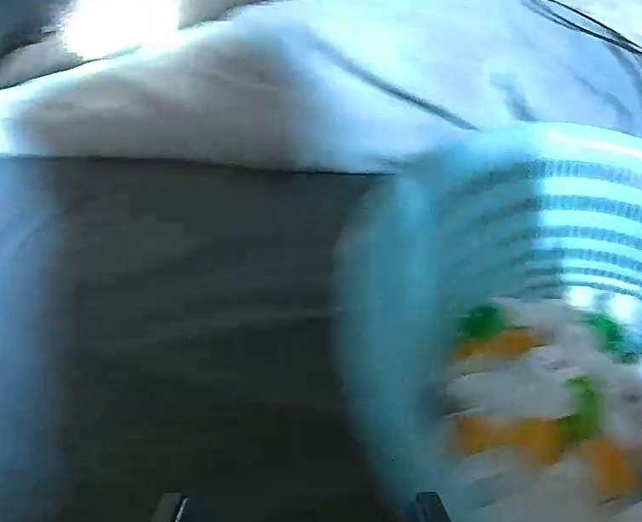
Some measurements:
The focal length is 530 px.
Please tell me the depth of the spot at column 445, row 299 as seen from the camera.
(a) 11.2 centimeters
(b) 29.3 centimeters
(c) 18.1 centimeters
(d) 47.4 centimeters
b
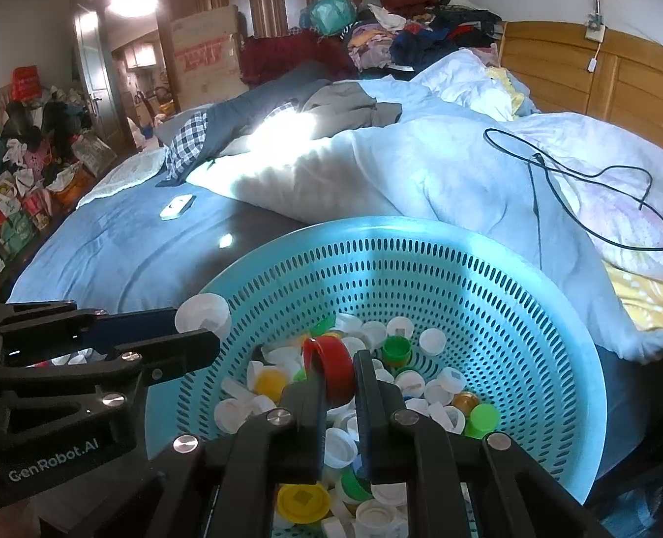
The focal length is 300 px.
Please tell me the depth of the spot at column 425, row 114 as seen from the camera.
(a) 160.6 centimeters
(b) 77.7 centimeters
b
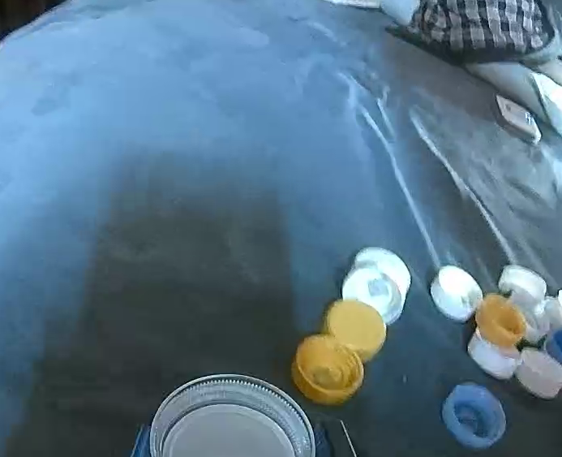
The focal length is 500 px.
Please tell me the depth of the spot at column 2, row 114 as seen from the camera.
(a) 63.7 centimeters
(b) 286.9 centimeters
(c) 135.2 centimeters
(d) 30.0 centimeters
d
